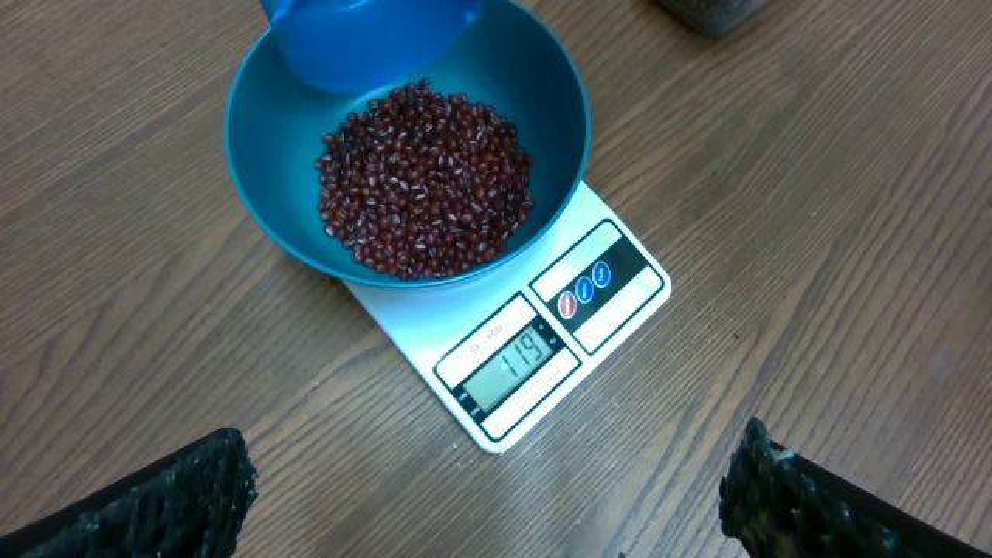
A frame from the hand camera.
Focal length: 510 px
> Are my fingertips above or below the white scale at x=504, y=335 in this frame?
Below
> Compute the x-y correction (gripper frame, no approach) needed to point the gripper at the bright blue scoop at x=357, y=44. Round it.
Left: 8 cm, up: 7 cm
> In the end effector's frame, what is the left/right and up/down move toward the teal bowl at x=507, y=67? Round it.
Right: 1 cm, up: 6 cm
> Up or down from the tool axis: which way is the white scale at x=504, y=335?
Down
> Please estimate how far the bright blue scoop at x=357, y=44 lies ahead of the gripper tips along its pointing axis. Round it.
23 cm
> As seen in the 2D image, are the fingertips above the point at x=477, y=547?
Yes
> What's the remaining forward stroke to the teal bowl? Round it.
24 cm
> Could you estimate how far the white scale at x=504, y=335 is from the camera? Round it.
29 cm
